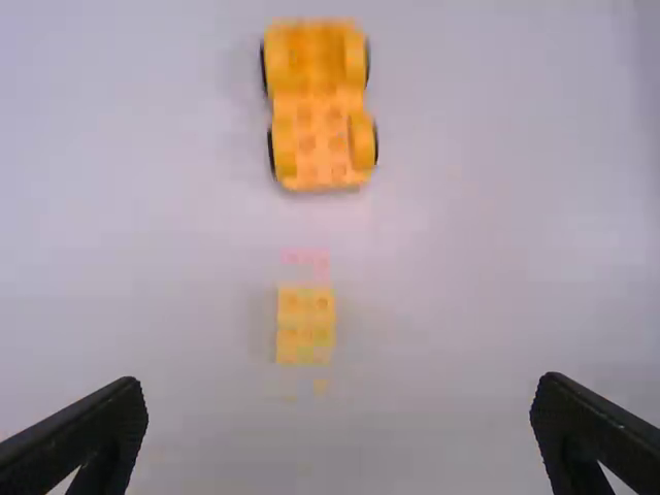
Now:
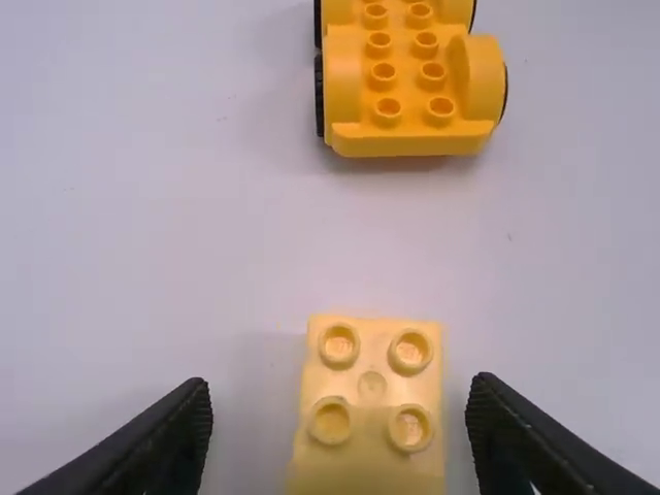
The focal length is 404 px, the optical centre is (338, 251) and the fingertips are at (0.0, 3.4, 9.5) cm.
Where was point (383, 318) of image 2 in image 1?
[310, 292]
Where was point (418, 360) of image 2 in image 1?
[324, 308]
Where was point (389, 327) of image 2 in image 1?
[312, 297]
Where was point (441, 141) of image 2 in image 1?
[341, 182]
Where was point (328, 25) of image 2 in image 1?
[272, 93]
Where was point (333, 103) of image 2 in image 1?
[280, 167]
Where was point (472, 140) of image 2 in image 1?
[358, 184]
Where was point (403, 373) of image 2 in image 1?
[318, 314]
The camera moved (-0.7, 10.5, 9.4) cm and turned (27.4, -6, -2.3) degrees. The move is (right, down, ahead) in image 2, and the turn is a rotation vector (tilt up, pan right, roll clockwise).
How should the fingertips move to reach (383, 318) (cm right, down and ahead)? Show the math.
Same point in image 1: (310, 292)
Lens distortion: small
Without the rotation = (310, 292) rotated by (-27.4, 6, 2.3) degrees = (346, 515)
Shift in y = 515 - 318 = 197 px
Pixels from centre = 515 - 251 = 264 px
Depth = (focal length * move down - pixels from centre * move ahead) / shift = (404 * 10.5 - 264 * 9.4) / 197 = (4242 - 2481.6) / 197 = 1760.4 / 197 = 8.9 cm
Right of the camera = (x - centre x) * depth / focal length = (383 - 338) * 8.9 / 404 = 1.0 cm
Down from the camera = (y - centre y) * depth / focal length = (318 - 251) * 8.9 / 404 = 1.5 cm
Offset = (right, down, depth) - fingertips = (1.0, 1.5, 8.9) - (0.0, 3.4, 9.5) = (1.0, -1.9, -0.6) cm
Is that point where the fingertips would close? no
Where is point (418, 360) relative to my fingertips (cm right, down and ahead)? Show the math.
Same point in image 1: (324, 308)
Lens distortion: small
Without the rotation = (324, 308) rotated by (-27.4, 6, 2.3) degrees = (362, 539)
Shift in y = 539 - 360 = 179 px
Pixels from centre = 539 - 251 = 288 px
Depth = (focal length * move down - pixels from centre * move ahead) / shift = (404 * 10.5 - 288 * 9.4) / 179 = (4242 - 2707.2) / 179 = 1534.8 / 179 = 8.6 cm
Right of the camera = (x - centre x) * depth / focal length = (418 - 338) * 8.6 / 404 = 1.7 cm
Down from the camera = (y - centre y) * depth / focal length = (360 - 251) * 8.6 / 404 = 2.3 cm
Offset = (right, down, depth) - fingertips = (1.7, 2.3, 8.6) - (0.0, 3.4, 9.5) = (1.7, -1.1, -0.9) cm
Is that point where the fingertips would close? maybe
